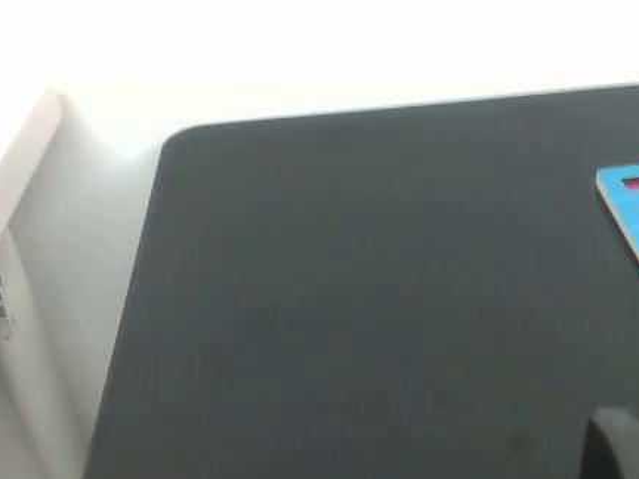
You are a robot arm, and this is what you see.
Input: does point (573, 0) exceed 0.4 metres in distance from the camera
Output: Yes
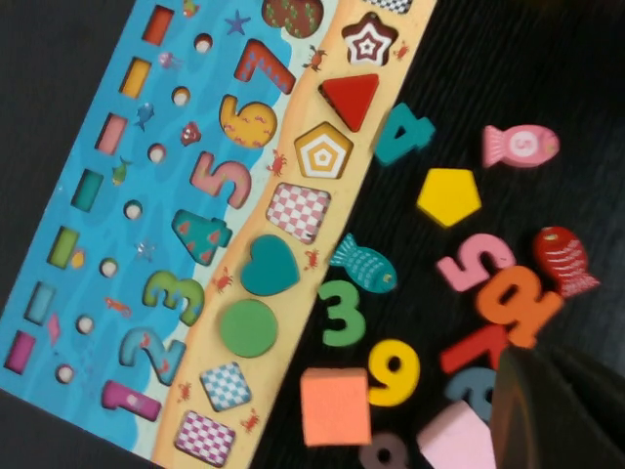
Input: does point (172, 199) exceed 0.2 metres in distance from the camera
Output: Yes
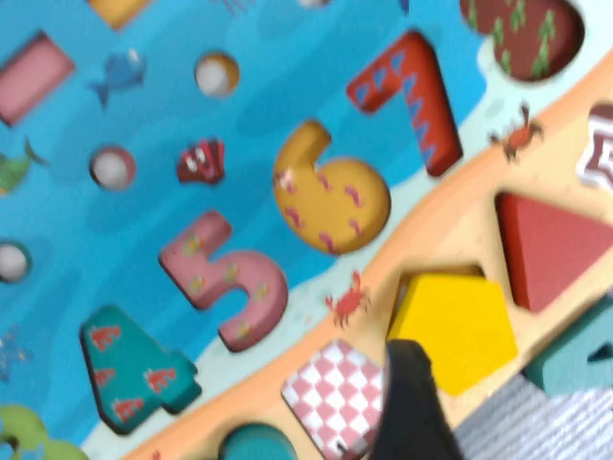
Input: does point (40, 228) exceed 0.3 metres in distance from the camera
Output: No
